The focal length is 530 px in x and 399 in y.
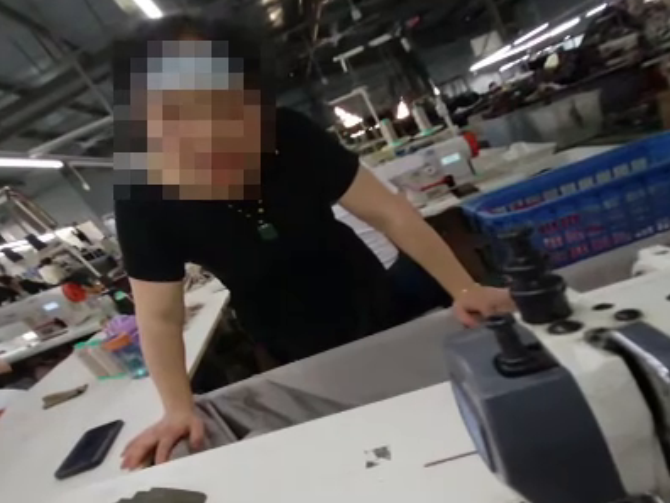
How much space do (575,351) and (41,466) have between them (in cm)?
101.5

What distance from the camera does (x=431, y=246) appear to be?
0.899 m

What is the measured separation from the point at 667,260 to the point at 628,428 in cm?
11.1

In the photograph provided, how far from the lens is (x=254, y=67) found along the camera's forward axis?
765mm

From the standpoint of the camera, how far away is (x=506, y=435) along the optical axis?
163 millimetres

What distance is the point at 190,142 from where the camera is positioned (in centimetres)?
71.7

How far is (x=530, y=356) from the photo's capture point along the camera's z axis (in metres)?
0.174

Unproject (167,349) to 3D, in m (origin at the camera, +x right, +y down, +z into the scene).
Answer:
(-0.267, 0.206, 0.810)

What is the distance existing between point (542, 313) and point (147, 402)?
98.2 cm

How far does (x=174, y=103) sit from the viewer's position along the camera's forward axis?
2.360 feet

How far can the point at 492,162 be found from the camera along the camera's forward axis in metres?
3.401

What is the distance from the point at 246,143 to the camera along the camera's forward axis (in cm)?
74.1

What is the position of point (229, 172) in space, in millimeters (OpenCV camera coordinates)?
(-138, -127, 731)

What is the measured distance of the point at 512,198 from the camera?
5.902 ft

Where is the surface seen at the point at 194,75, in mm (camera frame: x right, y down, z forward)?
(-176, -277, 733)
